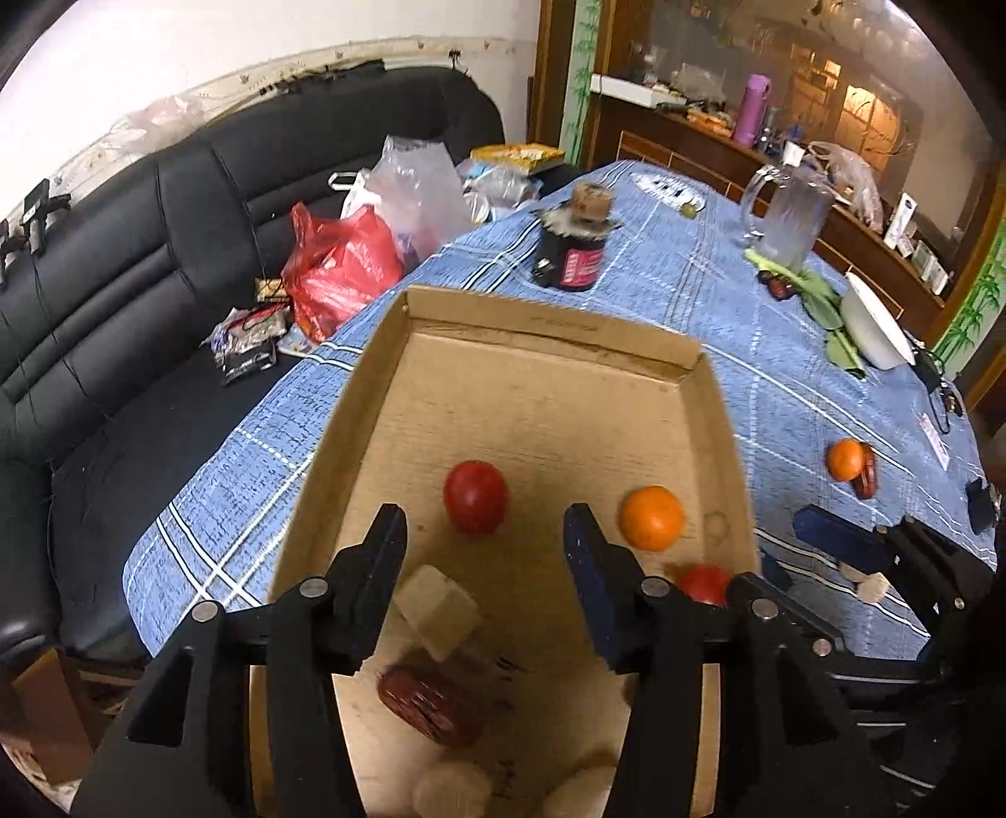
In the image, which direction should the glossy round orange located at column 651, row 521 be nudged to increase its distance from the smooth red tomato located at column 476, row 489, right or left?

right

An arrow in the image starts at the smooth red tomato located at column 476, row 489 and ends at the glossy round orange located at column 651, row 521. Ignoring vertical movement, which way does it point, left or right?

right

